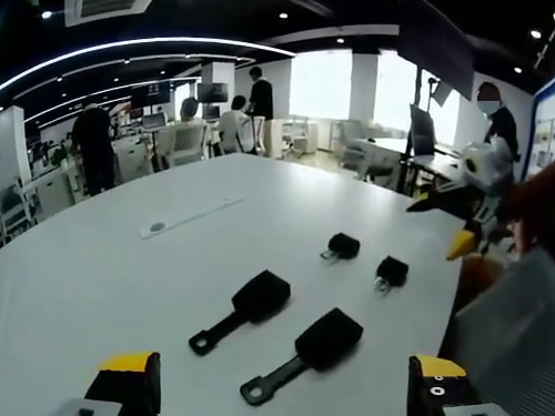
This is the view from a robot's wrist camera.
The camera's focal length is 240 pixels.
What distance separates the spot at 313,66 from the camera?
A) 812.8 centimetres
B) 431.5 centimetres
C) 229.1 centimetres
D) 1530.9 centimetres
B)
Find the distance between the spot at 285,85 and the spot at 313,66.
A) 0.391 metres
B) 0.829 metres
B)
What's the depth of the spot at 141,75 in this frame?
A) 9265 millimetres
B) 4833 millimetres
B)
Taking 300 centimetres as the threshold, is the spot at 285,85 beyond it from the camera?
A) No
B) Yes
B)
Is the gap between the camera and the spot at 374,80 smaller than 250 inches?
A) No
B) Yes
B)
